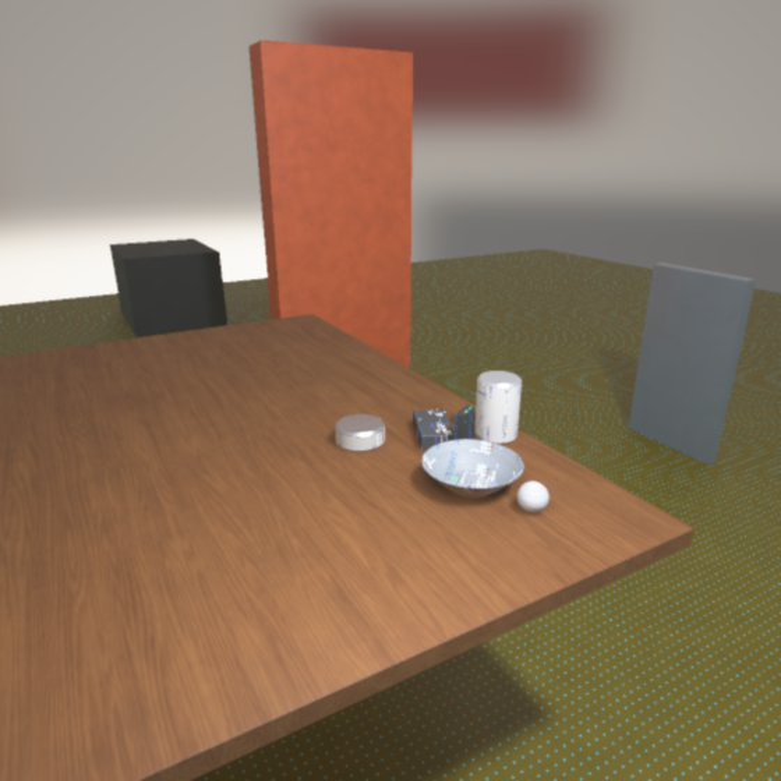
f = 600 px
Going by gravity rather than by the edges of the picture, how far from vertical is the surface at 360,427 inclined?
88°

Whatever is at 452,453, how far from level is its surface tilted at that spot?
45°

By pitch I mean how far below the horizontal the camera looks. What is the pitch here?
22°

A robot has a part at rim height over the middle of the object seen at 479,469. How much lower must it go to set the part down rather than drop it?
1.4 inches

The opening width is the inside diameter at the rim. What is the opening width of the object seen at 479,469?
5.8 inches

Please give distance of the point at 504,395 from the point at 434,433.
5.2 inches

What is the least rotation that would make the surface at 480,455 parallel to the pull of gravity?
46°

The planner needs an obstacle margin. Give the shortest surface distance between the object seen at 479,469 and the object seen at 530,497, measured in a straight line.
0.5 inches

